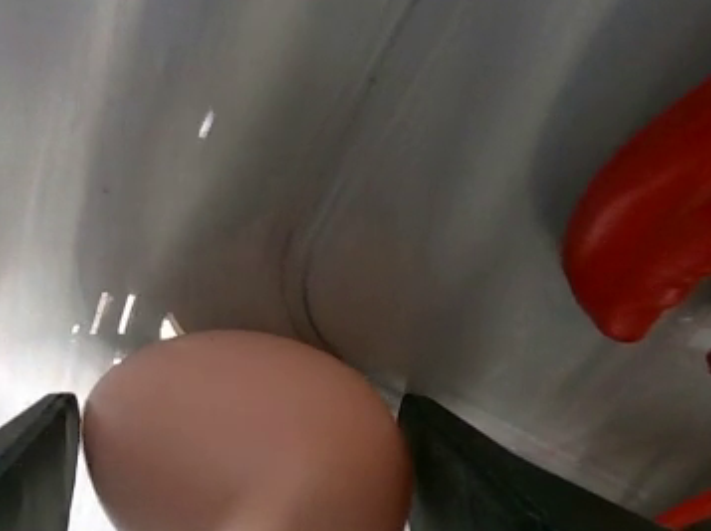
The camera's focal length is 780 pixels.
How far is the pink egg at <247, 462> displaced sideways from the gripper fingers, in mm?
2 to the right
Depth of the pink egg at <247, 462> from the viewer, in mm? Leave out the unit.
123
